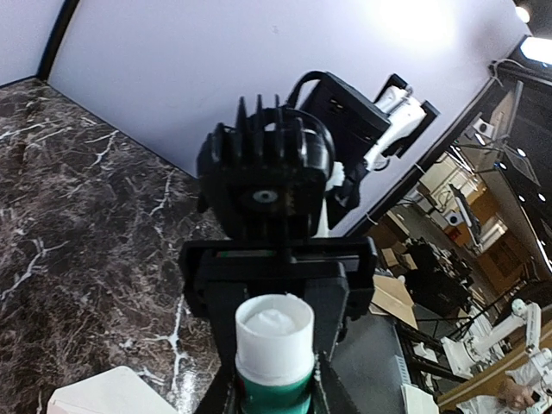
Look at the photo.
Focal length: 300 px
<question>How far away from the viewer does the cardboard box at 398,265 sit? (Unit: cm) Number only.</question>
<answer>335.1</answer>
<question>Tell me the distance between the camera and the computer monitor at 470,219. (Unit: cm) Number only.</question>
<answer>60.8</answer>
